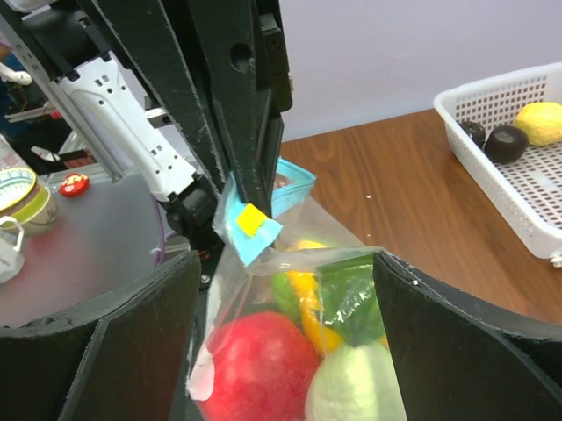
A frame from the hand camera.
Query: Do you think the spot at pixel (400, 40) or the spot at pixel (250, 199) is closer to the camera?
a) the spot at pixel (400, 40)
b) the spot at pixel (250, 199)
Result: b)
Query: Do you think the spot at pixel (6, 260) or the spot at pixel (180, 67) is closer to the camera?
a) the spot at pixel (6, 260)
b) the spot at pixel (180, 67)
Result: b)
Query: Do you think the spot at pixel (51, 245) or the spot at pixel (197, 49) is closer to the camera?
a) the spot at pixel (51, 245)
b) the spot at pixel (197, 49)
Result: b)
